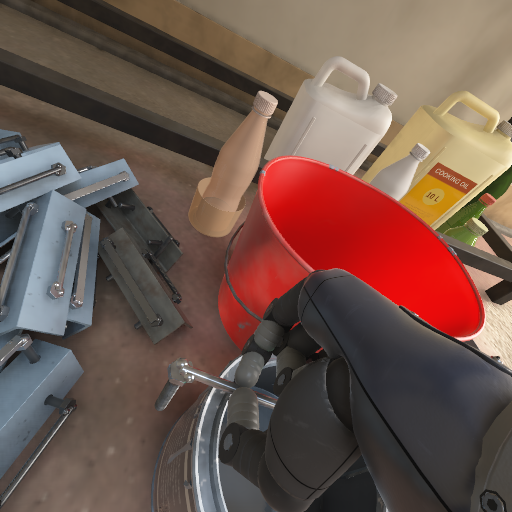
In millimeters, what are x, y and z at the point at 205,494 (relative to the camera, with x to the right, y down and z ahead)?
(-30, 142, 178)

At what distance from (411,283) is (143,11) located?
90.7 cm

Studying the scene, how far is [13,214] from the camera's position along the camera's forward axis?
0.358 metres

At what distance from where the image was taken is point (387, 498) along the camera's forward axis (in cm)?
7.0

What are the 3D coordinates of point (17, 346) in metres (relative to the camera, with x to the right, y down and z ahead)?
(-0.195, 0.074, 0.245)

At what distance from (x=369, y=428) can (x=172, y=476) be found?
21.0 cm

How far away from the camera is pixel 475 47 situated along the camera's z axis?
847 millimetres

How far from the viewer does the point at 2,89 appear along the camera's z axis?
1.721 ft

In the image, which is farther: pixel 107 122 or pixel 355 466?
pixel 107 122

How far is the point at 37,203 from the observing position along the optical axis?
0.321 metres

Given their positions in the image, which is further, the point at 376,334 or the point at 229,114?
the point at 229,114

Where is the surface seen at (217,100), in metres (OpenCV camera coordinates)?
(-0.114, -0.460, 0.885)

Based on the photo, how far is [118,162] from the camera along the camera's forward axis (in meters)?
0.418

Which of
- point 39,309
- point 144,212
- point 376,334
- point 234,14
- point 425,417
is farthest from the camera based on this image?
point 234,14

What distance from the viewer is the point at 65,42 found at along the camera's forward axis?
0.729 meters

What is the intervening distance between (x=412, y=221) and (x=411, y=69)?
27.68 inches

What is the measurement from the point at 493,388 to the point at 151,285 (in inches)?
13.15

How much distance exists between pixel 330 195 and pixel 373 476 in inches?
16.26

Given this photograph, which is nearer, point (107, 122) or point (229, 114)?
point (107, 122)

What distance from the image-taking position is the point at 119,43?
807 millimetres

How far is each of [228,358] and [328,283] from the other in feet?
0.963

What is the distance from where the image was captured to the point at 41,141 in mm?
485

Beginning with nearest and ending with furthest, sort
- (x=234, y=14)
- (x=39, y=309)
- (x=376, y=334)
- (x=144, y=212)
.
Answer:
(x=376, y=334) → (x=39, y=309) → (x=144, y=212) → (x=234, y=14)
